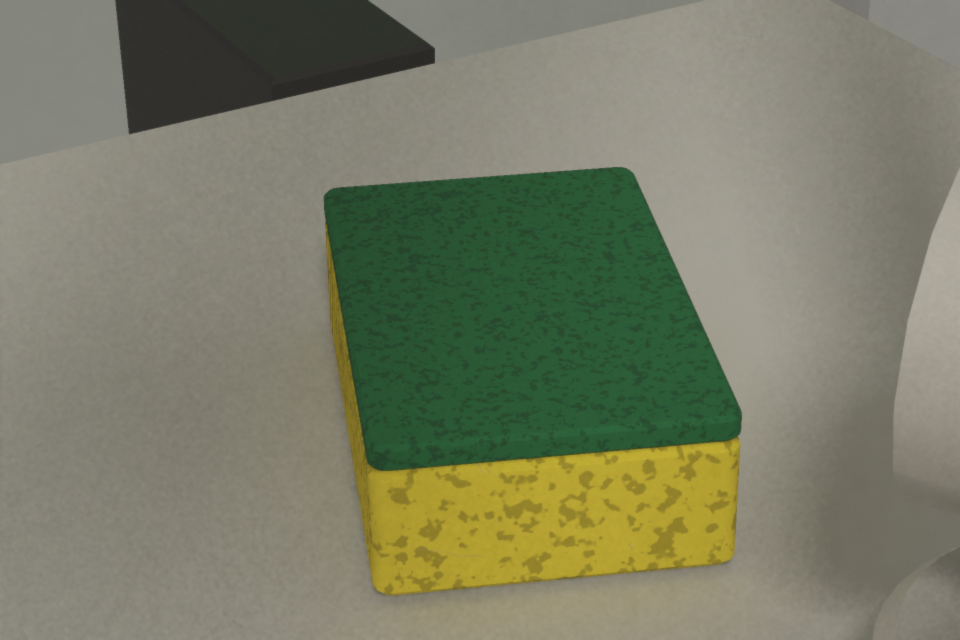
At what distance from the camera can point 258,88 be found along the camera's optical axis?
5.036 ft

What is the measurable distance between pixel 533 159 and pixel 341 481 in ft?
0.541

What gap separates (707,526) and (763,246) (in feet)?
0.469

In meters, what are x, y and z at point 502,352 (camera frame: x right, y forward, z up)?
(0.005, 0.453, -0.007)

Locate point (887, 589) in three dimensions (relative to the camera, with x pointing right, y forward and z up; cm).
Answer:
(8.2, 44.2, -5.4)

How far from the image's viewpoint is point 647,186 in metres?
0.600

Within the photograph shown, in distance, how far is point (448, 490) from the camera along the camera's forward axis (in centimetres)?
43.0

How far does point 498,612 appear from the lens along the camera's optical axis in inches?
17.22

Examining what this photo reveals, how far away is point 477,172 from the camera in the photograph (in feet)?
1.998

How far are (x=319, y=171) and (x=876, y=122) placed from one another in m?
0.161

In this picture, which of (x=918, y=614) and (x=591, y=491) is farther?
(x=591, y=491)

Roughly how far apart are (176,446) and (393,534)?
7.8cm

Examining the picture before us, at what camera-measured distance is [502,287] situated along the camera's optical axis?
0.477 metres

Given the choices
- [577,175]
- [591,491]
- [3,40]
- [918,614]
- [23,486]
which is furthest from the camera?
[3,40]

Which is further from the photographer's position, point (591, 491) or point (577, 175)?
point (577, 175)

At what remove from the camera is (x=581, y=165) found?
24.09 inches

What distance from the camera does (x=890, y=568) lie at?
17.65 inches

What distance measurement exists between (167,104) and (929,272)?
143.3cm

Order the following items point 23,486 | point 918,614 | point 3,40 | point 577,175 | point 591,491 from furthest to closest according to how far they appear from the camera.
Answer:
point 3,40, point 577,175, point 23,486, point 591,491, point 918,614

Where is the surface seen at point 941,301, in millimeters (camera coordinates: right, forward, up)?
(68, 326, 3)

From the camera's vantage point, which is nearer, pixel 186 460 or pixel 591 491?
pixel 591 491

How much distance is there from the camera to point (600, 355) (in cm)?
45.2

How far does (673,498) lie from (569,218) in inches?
3.56
